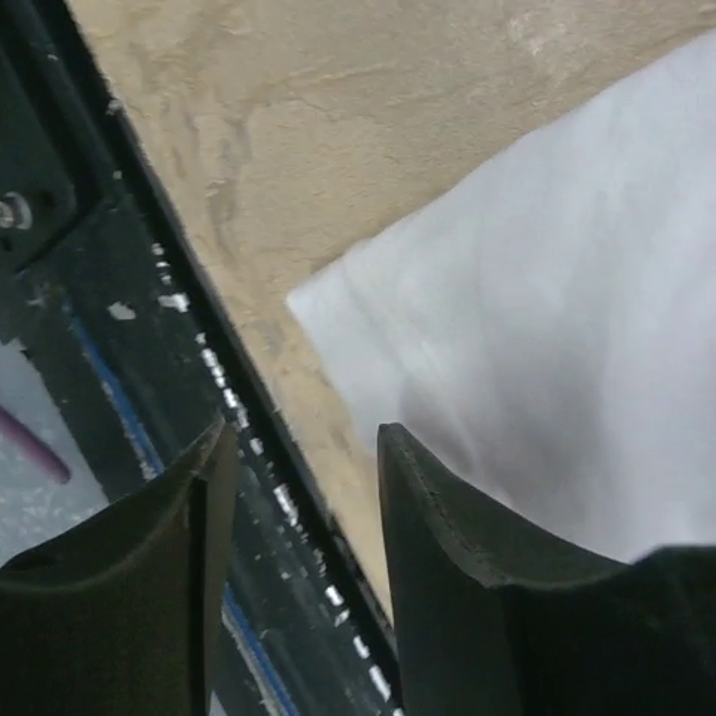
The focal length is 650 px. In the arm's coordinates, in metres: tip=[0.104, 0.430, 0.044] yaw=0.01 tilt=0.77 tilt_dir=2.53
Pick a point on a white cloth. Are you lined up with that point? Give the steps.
White cloth: pixel (633, 324)
Where the gripper would land if it went straight down: (377, 385)
Gap right in the picture ≈ 0.056 m
Gap up in the picture ≈ 0.032 m
Picture right, in the arm's axes = (cos(yaw), sin(yaw)) = (cos(0.01), sin(0.01)) = (1.000, 0.010)
Picture up, in the arm's axes = (-sin(yaw), cos(yaw)) = (-0.010, 1.000)
Move = gap right × picture right + gap up × picture up = 0.056 × (1.000, 0.010) + 0.032 × (-0.010, 1.000) = (0.056, 0.033) m
Goal = tip + move = (0.104, 0.430) + (0.056, 0.033) = (0.160, 0.463) m
Distance to move = √(0.056² + 0.033²) = 0.065 m
Lined up (within 0.02 m)? 0.065 ≥ 0.02, so no
